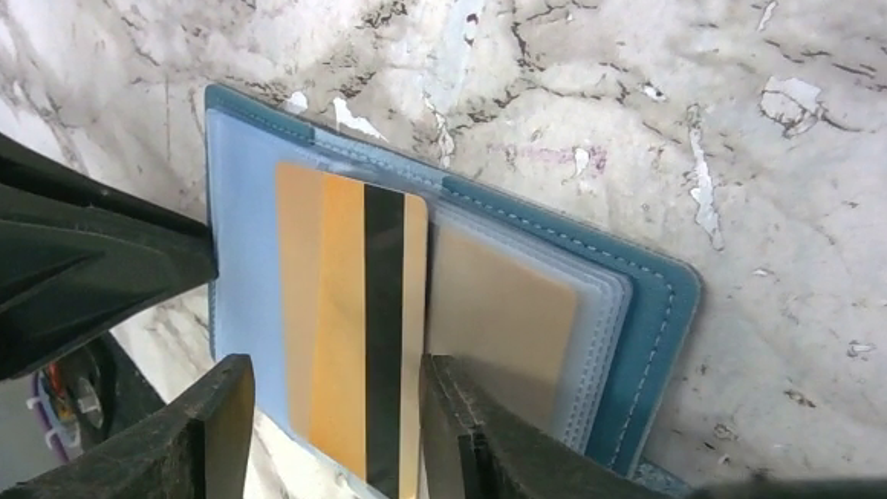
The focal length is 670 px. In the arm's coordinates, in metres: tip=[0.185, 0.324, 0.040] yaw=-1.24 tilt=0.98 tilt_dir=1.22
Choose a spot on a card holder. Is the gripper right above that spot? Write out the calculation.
Card holder: at (641, 285)
Spot straight below the gripper: (398, 345)
Offset right in the picture ≈ 0.054 m
Offset up in the picture ≈ 0.028 m
Picture right, in the arm's axes = (cos(yaw), sin(yaw)) = (cos(-1.24), sin(-1.24)) = (0.325, -0.946)
Picture up, in the arm's axes = (-sin(yaw), cos(yaw)) = (0.946, 0.325)
Move = offset right * picture right + offset up * picture up = 0.054 * (0.325, -0.946) + 0.028 * (0.946, 0.325) = (0.044, -0.042) m
Goal = tip + move = (0.185, 0.324) + (0.044, -0.042) = (0.229, 0.282) m
Distance to move = sqrt(0.044^2 + (-0.042)^2) = 0.061 m
Lined up (within 0.02 m)? 0.061 >= 0.02, so no
